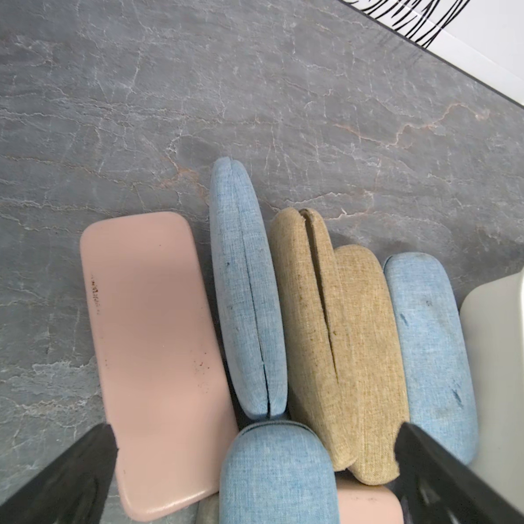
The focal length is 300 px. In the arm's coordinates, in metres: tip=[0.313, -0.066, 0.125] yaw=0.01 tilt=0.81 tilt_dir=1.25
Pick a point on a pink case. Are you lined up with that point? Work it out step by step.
Pink case: pixel (161, 371)
Spot straight below the gripper: (209, 400)
Error right in the image ~ -0.028 m
Error up in the image ~ 0.016 m
Image right, in the arm's axes = (cos(yaw), sin(yaw)) = (cos(0.01), sin(0.01)) = (1.000, 0.010)
Image up, in the arm's axes = (-sin(yaw), cos(yaw)) = (-0.010, 1.000)
Move = error right * image right + error up * image up = -0.028 * (1.000, 0.010) + 0.016 * (-0.010, 1.000) = (-0.028, 0.016) m
Target = tip + move = (0.313, -0.066) + (-0.028, 0.016) = (0.285, -0.050) m
Length of the move = sqrt((-0.028)**2 + 0.016**2) = 0.032 m
Lined up (within 0.02 m)? 0.032 >= 0.02, so no
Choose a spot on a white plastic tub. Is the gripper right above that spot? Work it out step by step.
White plastic tub: pixel (507, 452)
Spot straight below the gripper: (209, 400)
Error right in the image ~ 0.213 m
Error up in the image ~ -0.038 m
Image right, in the arm's axes = (cos(yaw), sin(yaw)) = (cos(0.01), sin(0.01)) = (1.000, 0.010)
Image up, in the arm's axes = (-sin(yaw), cos(yaw)) = (-0.010, 1.000)
Move = error right * image right + error up * image up = 0.213 * (1.000, 0.010) + (-0.038) * (-0.010, 1.000) = (0.213, -0.036) m
Target = tip + move = (0.313, -0.066) + (0.213, -0.036) = (0.526, -0.102) m
Length of the move = sqrt(0.213**2 + (-0.036)**2) = 0.216 m
Lined up (within 0.02 m)? 0.216 >= 0.02, so no
